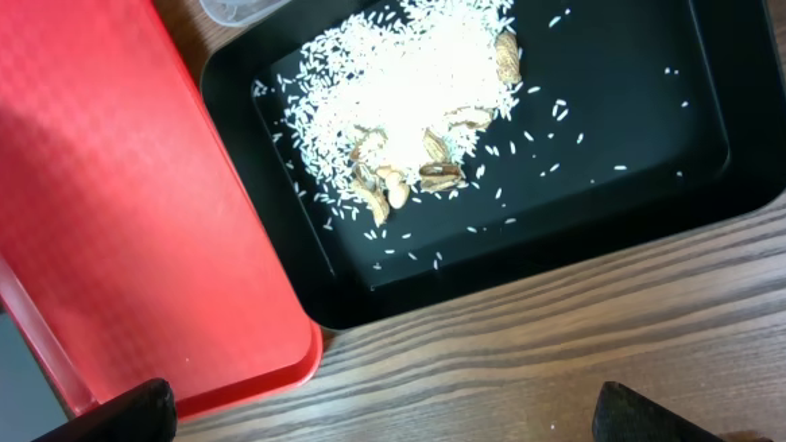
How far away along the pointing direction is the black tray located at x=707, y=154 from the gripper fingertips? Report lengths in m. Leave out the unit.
0.161

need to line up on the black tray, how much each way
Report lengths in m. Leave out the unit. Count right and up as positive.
(+0.173, +0.017)

